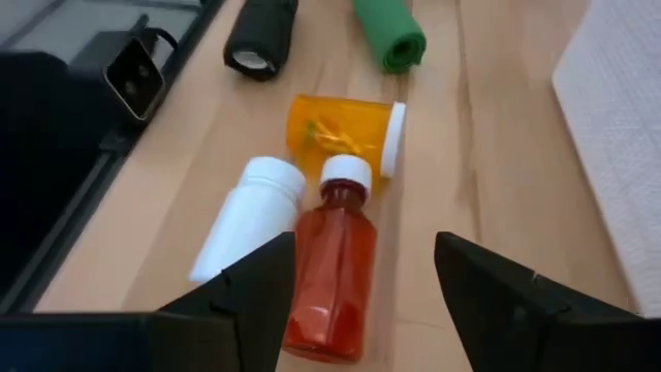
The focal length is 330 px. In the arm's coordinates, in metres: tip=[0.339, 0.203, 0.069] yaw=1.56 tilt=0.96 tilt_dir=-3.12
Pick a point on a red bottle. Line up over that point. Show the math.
Red bottle: at (333, 262)
Spot straight below the gripper: (360, 291)
Gap right in the picture ~ -0.012 m
Gap up in the picture ~ 0.012 m
Picture right, in the arm's axes = (cos(yaw), sin(yaw)) = (cos(1.56), sin(1.56)) = (0.011, 1.000)
Picture up, in the arm's axes = (-sin(yaw), cos(yaw)) = (-1.000, 0.011)
Move = gap right * picture right + gap up * picture up = -0.012 * (0.011, 1.000) + 0.012 * (-1.000, 0.011) = (-0.012, -0.012) m
Target = tip + move = (0.339, 0.203) + (-0.012, -0.012) = (0.327, 0.191) m
Distance to move = sqrt((-0.012)**2 + (-0.012)**2) = 0.017 m
Already lined up (within 0.02 m)? 0.017 < 0.02, so yes
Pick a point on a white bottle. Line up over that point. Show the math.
White bottle: at (249, 218)
Spot straight below the gripper: (360, 291)
Gap right in the picture ~ -0.052 m
Gap up in the picture ~ 0.031 m
Picture right, in the arm's axes = (cos(yaw), sin(yaw)) = (cos(1.56), sin(1.56)) = (0.011, 1.000)
Picture up, in the arm's axes = (-sin(yaw), cos(yaw)) = (-1.000, 0.011)
Move = gap right * picture right + gap up * picture up = -0.052 * (0.011, 1.000) + 0.031 * (-1.000, 0.011) = (-0.032, -0.052) m
Target = tip + move = (0.339, 0.203) + (-0.032, -0.052) = (0.307, 0.151) m
Distance to move = sqrt((-0.032)**2 + (-0.052)**2) = 0.061 m
Already lined up (within 0.02 m)? 0.061 >= 0.02, so no
